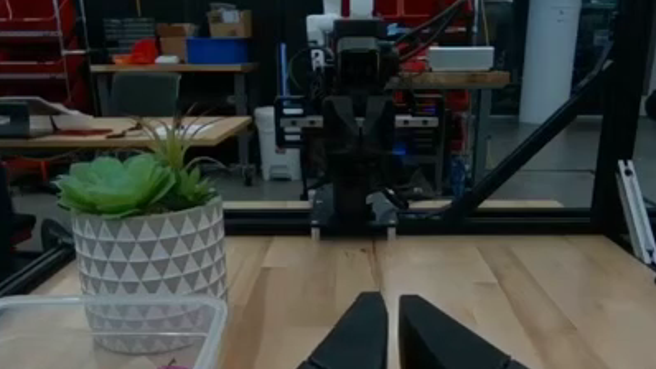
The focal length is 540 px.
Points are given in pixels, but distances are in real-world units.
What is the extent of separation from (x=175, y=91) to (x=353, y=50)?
2.560 meters

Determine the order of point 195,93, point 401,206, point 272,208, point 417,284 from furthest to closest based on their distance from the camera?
1. point 195,93
2. point 272,208
3. point 401,206
4. point 417,284

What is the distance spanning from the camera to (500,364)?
2.80 inches

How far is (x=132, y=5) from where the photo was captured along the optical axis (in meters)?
5.237

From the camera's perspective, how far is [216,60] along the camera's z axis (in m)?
5.026

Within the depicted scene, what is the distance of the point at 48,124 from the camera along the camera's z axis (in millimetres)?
2391

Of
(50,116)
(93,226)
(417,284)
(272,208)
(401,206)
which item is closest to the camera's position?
(93,226)

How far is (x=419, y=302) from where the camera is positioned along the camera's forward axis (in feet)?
0.327

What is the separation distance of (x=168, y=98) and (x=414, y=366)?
10.072ft

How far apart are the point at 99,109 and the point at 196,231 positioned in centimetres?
500.9

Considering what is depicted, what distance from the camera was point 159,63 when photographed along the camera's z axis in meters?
4.865

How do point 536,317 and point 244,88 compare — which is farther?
point 244,88

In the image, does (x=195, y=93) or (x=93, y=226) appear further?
(x=195, y=93)

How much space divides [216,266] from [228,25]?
5.028 metres

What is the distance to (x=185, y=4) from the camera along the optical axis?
17.311ft

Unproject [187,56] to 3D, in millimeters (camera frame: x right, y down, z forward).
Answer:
(-1274, -1147, 4994)

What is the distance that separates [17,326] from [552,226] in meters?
0.693

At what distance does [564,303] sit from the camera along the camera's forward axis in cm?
55.7

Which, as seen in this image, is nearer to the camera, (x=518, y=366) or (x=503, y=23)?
(x=518, y=366)

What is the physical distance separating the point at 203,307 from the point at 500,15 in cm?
561.0

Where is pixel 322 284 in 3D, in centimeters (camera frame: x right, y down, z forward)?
(-0.6, 11.6, 61.2)

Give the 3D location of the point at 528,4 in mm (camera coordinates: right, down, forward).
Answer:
(1982, -1773, 5370)

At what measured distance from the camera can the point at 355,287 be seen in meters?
0.601
